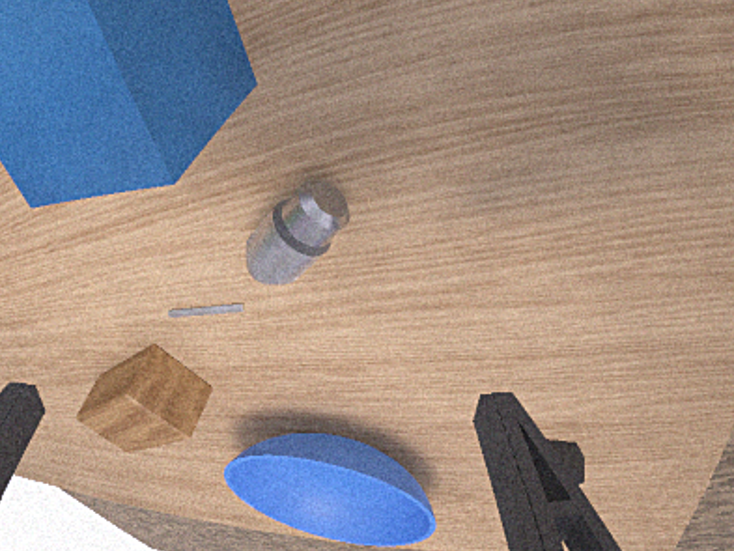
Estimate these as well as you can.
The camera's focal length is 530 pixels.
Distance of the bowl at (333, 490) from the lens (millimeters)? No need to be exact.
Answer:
296 mm
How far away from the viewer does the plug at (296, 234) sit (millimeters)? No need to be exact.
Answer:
142 mm
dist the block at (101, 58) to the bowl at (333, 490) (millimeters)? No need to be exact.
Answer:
276 mm
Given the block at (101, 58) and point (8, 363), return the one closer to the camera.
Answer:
The block at (101, 58)
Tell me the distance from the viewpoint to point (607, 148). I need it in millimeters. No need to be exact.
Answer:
123 mm
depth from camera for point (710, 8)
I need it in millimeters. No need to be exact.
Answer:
91 mm
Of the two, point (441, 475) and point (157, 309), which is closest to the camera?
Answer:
Point (157, 309)
